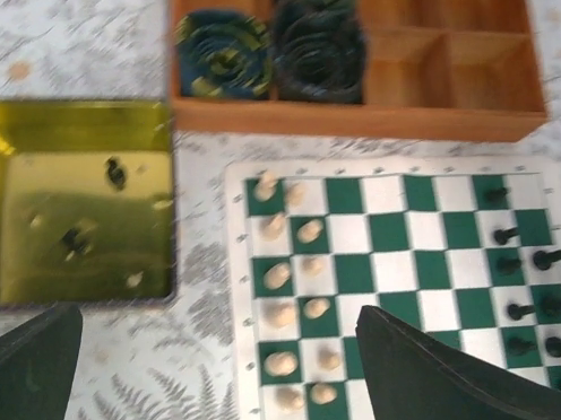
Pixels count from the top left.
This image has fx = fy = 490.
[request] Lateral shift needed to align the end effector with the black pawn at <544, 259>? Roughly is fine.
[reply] Right 30 cm.
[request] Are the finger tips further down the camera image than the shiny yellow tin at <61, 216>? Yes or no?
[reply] Yes.
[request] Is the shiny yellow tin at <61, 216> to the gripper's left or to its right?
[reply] Left.
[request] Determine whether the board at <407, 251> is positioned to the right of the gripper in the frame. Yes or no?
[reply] Yes.
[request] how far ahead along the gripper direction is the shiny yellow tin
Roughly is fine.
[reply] 22 cm.
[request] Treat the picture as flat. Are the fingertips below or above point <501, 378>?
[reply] Above.
